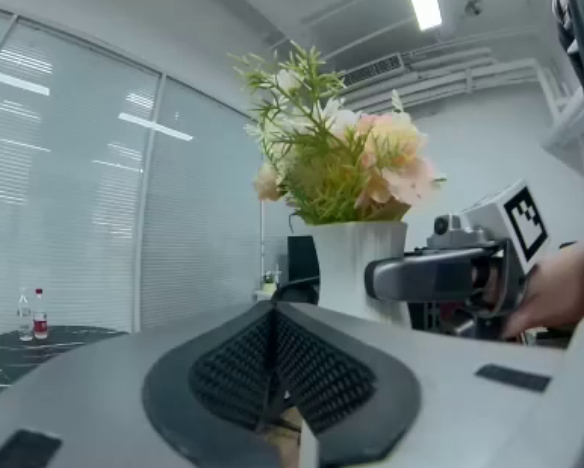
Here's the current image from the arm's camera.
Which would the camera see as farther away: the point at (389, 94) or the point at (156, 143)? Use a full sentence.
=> Between the point at (389, 94) and the point at (156, 143), the object deeper in the scene is the point at (389, 94).
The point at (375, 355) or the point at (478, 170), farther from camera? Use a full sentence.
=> From the camera's viewpoint, the farther of the point at (375, 355) and the point at (478, 170) is the point at (478, 170).
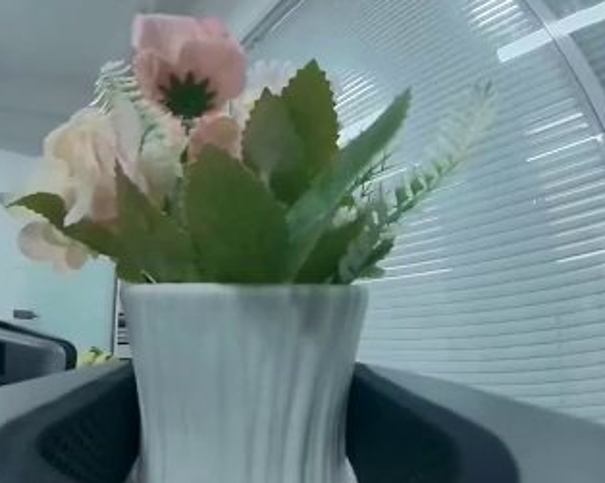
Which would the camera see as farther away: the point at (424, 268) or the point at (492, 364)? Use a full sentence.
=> Between the point at (424, 268) and the point at (492, 364), the object deeper in the scene is the point at (424, 268).
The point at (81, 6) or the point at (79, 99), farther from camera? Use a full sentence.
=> From the camera's viewpoint, the farther of the point at (81, 6) and the point at (79, 99) is the point at (79, 99).
